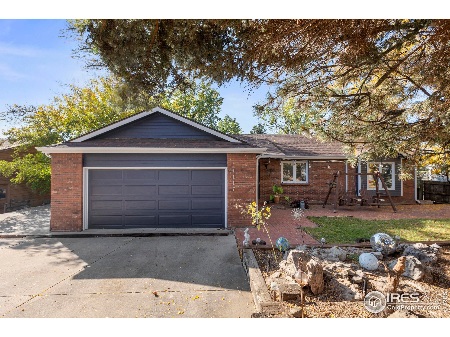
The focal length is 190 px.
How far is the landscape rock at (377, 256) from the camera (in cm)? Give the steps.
Edges: (372, 252), (381, 259)
Real size ≈ 23.3 cm
Size in pixels = √((381 − 372)² + (259 − 252)²) = 11 px
Distance = focal length × real size ÷ size in pixels = 190 × 23.3 ÷ 11 = 402.5 cm
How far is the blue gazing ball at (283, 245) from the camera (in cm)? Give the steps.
Edges: (282, 237), (282, 251)
Real size ≈ 30.4 cm
Size in pixels = 251 − 237 = 14 px
Distance = focal length × real size ÷ size in pixels = 190 × 30.4 ÷ 14 = 412.6 cm
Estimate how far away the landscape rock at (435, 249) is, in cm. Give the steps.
Edges: (430, 245), (441, 252)
Real size ≈ 28.2 cm
Size in pixels = √((441 − 430)² + (252 − 245)²) = 13 px
Distance = focal length × real size ÷ size in pixels = 190 × 28.2 ÷ 13 = 412.2 cm
